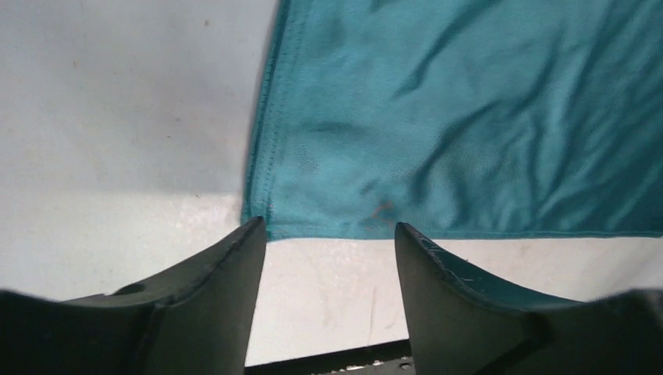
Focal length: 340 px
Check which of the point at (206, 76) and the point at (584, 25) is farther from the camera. point at (584, 25)
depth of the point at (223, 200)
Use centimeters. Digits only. 15.8
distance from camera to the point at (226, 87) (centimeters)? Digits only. 13.1
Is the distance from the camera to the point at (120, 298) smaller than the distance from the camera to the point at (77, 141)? yep
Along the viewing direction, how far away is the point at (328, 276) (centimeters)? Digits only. 21.7
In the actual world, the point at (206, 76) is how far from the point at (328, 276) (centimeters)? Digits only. 14.2
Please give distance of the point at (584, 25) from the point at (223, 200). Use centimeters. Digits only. 21.0
